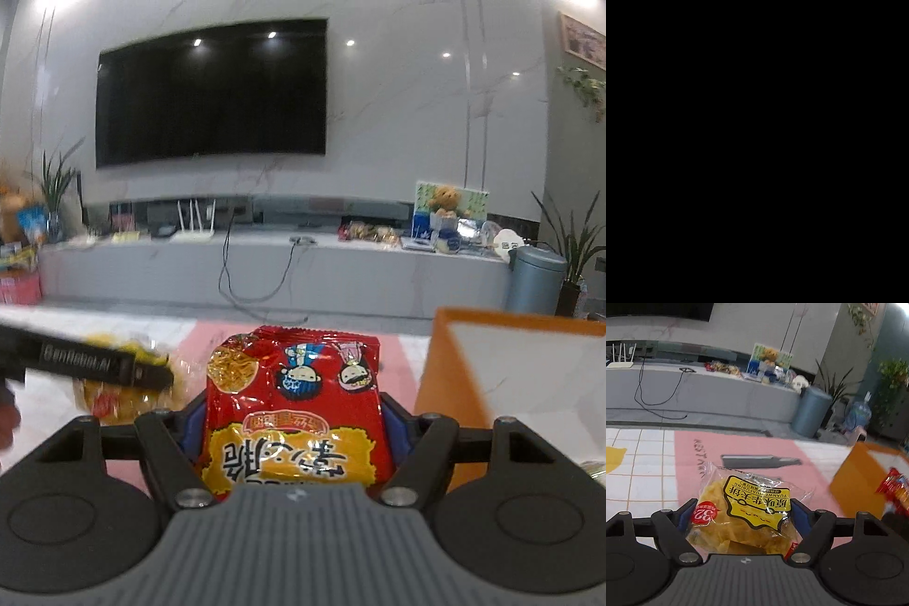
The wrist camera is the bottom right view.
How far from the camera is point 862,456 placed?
28.5 centimetres

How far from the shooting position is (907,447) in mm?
2830

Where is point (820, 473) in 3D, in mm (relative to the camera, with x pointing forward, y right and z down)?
(393, 135, 40)

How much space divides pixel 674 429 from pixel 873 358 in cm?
237.6

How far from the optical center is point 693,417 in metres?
1.283

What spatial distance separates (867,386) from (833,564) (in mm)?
2661

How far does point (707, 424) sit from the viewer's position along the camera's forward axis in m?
1.270

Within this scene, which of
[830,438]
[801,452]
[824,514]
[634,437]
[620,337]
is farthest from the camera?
[830,438]

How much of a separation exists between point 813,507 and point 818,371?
1.839 metres

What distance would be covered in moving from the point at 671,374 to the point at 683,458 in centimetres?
106.1

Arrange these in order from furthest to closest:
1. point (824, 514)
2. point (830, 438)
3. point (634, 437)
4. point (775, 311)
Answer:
point (830, 438) → point (775, 311) → point (634, 437) → point (824, 514)

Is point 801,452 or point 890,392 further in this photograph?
point 890,392

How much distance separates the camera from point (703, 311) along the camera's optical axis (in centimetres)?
102.4

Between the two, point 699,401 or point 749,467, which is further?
point 699,401

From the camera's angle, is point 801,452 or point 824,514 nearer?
point 824,514

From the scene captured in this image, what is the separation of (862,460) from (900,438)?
3419mm

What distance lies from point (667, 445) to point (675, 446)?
0.017 meters

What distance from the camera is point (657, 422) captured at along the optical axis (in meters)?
1.109

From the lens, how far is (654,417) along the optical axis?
3.748 ft

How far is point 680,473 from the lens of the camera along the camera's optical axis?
274 mm

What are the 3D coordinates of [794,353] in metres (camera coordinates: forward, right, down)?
(1.577, 0.360, -0.945)

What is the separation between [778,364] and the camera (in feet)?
5.031

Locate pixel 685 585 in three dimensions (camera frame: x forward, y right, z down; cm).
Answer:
(4.6, -2.2, 4.1)
